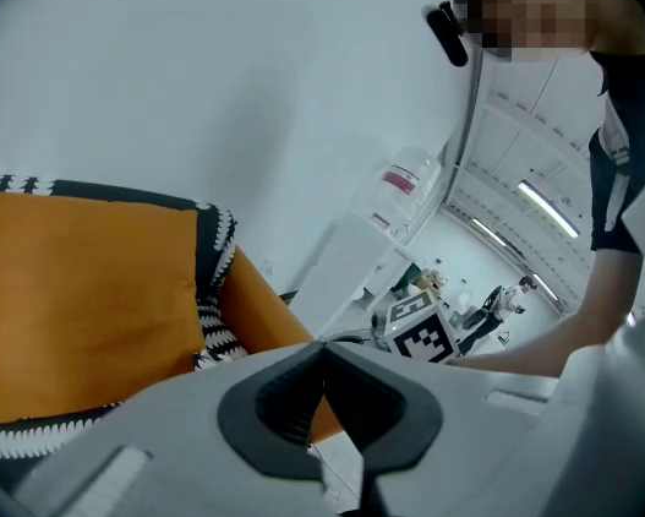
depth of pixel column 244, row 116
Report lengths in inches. I'd estimate 17.0 inches.
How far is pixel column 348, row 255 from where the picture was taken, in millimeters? Roughly 993 millimeters.
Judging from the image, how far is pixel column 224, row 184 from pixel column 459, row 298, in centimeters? That's roughly 584.4 centimeters.
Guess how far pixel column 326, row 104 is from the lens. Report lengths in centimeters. The camera is 57.8 centimeters from pixel column 326, row 104.
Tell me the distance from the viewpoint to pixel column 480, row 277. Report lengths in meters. Around 4.205 meters.
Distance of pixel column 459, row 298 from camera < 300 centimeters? No
